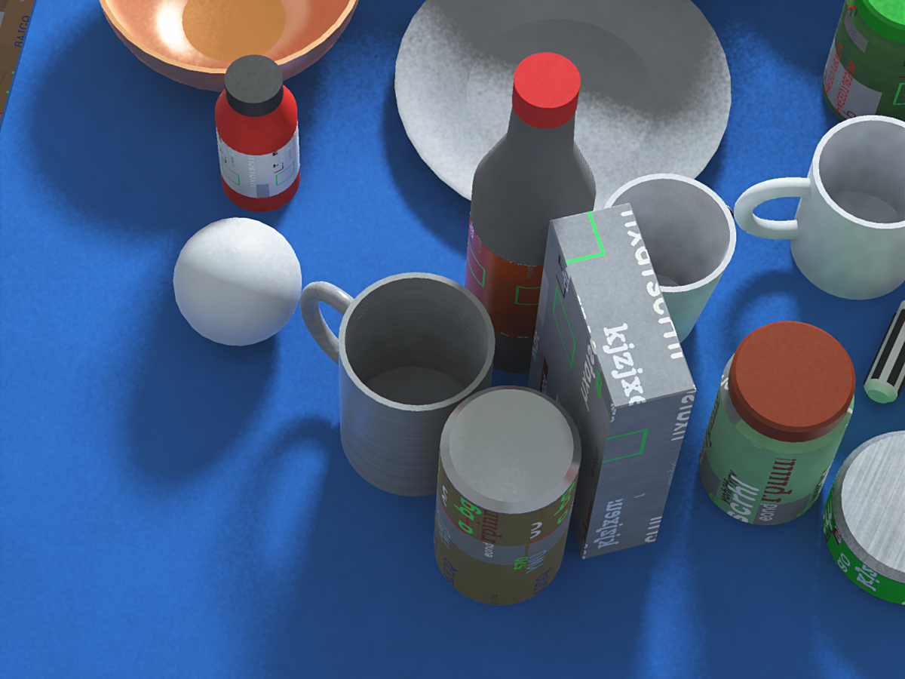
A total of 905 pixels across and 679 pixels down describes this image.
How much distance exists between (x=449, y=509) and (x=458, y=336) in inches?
4.58

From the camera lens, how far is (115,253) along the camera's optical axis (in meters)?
1.292

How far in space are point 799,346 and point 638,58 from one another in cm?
27.0

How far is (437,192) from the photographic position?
4.320 feet

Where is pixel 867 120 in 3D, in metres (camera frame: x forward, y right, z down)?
(1.257, 0.218, -0.115)

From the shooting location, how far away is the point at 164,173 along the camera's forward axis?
51.84 inches

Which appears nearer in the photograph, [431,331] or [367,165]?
[431,331]

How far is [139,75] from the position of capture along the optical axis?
1346mm

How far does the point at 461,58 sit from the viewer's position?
4.429ft

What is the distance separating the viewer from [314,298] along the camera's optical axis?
1195mm

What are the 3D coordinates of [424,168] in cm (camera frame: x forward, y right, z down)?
(132.4, -1.5, -9.4)

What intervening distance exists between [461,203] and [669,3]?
17.3cm

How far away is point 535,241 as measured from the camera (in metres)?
1.144

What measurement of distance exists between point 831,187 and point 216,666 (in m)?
0.426

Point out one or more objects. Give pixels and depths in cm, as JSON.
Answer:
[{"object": "box", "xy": [612, 374], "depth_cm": 107.2}]

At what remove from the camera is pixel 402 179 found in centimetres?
132.0

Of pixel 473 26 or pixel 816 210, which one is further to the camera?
pixel 473 26

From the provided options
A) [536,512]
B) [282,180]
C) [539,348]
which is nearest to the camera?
[536,512]
